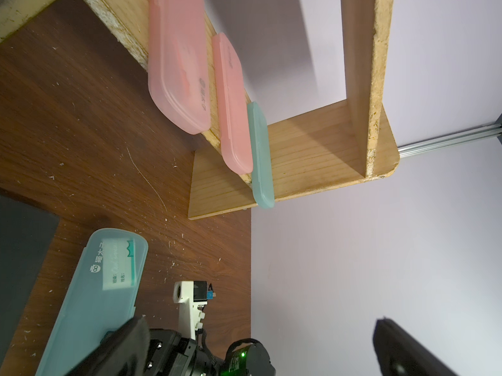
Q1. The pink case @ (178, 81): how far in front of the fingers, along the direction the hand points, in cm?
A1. 17.4

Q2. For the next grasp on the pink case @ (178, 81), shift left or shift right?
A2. left

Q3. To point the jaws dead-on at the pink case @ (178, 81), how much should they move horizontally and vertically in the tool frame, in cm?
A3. left by 8.7, up by 9.1

